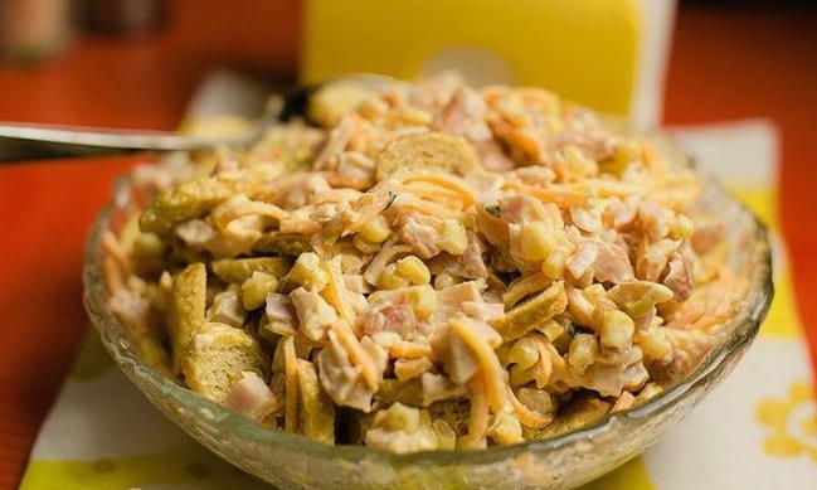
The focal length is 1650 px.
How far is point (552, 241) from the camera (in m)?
0.423
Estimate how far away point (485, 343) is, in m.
0.406
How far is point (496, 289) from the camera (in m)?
0.438
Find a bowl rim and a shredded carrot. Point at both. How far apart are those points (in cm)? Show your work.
Bowl rim: at (426, 457), depth ≈ 39.5 cm
Shredded carrot: at (290, 386), depth ≈ 41.3 cm
Difference in the image plane ≈ 3.7 cm
Depth difference = 41.3 − 39.5 = 1.8 cm
Straight-line distance = √(difference in the image plane² + depth difference²) = √(3.7² + 1.8²) = 4.1 cm
